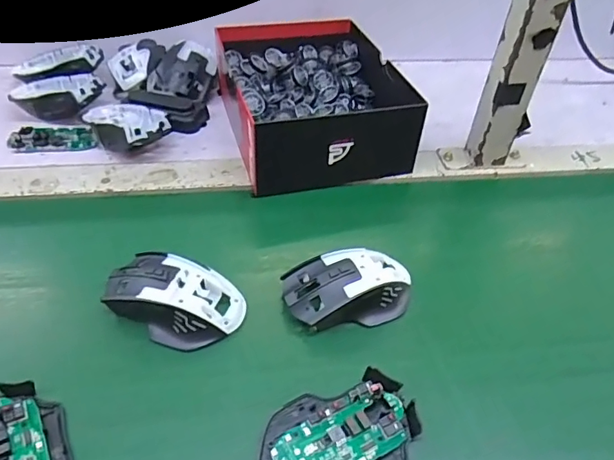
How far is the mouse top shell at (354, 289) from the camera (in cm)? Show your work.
Edges: (282, 293), (411, 283)
Actual span ≈ 11.1 cm
Span in pixels = √((411 − 282)² + (293 − 283)²) = 129 px
Focal length ≈ 500 px
Distance from the camera = focal length × actual span / span in pixels = 500 × 11.1 / 129 = 43.0 cm
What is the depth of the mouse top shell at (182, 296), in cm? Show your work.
Edges: (111, 272), (237, 329)
Actual span ≈ 11.4 cm
Span in pixels = √((237 − 111)² + (329 − 272)²) = 138 px
Distance from the camera = focal length × actual span / span in pixels = 500 × 11.4 / 138 = 41.3 cm
